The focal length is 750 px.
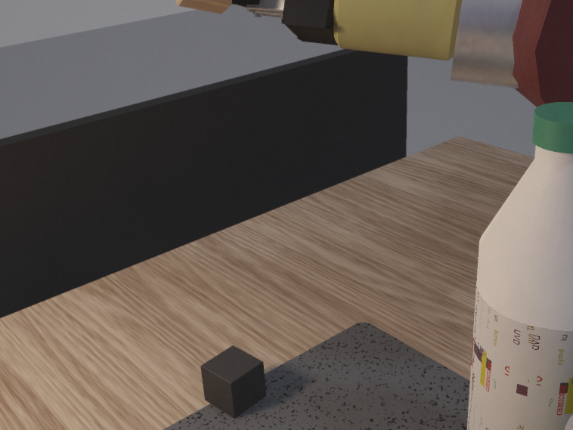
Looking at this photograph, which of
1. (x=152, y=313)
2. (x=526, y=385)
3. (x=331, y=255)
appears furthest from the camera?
(x=331, y=255)

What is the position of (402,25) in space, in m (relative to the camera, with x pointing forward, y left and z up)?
(0.402, -0.063, 0.102)

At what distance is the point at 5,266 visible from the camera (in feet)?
2.294

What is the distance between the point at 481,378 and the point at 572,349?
0.053 meters

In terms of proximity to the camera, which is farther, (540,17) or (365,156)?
(365,156)

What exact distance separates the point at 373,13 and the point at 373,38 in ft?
0.052

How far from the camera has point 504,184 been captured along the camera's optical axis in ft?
2.582

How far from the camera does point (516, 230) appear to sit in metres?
0.330

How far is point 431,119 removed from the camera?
291.4cm

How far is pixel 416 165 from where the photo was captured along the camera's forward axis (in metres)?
0.847

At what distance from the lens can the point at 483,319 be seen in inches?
13.97

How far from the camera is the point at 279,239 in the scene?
70.2cm

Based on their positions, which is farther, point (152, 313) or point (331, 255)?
point (331, 255)

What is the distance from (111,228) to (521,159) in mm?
460

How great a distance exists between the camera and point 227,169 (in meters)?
0.832

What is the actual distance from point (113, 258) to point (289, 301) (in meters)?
0.248

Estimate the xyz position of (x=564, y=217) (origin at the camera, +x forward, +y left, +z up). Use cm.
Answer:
(31.8, -11.9, -0.1)

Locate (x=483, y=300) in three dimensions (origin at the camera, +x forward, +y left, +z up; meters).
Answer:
(0.352, -0.093, -0.040)

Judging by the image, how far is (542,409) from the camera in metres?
0.347

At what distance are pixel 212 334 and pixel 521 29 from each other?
320mm

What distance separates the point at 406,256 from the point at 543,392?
0.319m

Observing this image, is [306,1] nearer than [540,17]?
No

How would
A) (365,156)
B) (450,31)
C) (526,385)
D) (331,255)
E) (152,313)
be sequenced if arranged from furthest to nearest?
(365,156) > (331,255) > (152,313) > (450,31) > (526,385)
